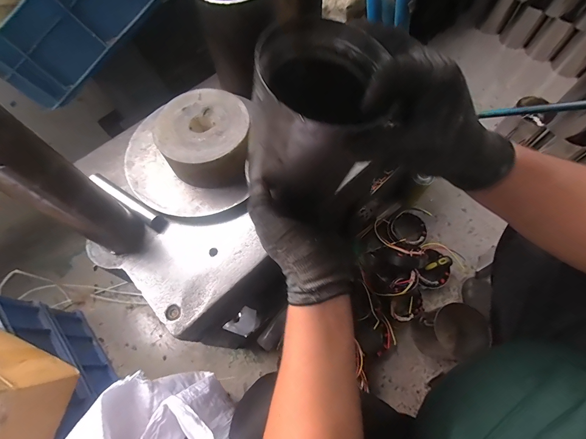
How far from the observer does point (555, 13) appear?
1110mm

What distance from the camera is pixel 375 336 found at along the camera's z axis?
2.513 ft

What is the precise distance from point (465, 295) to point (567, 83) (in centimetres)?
103.2

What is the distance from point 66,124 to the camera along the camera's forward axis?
849 millimetres

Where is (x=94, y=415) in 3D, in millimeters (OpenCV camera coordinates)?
(-277, 274, 413)

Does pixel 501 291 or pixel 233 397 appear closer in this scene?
pixel 501 291

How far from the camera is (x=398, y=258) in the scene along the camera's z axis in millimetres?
765

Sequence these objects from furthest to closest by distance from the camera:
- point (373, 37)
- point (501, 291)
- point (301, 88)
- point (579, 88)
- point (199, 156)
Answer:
point (579, 88), point (501, 291), point (199, 156), point (301, 88), point (373, 37)

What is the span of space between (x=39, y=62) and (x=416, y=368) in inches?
40.33

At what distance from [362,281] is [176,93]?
65.5 cm

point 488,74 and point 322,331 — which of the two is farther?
point 488,74

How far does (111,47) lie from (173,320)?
0.484 m

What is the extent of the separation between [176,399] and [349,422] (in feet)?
0.980

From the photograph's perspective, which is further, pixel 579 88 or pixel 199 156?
pixel 579 88

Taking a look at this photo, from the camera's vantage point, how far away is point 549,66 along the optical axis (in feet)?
4.037

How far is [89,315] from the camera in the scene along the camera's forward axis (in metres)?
0.850

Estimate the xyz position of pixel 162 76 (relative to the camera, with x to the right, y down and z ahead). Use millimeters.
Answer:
(-295, -323, 667)

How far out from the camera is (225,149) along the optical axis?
43.4 cm

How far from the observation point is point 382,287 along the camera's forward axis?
2.510 feet

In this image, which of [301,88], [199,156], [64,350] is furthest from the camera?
[64,350]

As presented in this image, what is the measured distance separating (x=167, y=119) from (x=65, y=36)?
0.773 ft

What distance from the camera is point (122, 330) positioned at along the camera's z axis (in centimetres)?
83.8

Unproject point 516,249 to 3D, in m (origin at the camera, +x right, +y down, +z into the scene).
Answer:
(0.331, 0.045, 0.438)
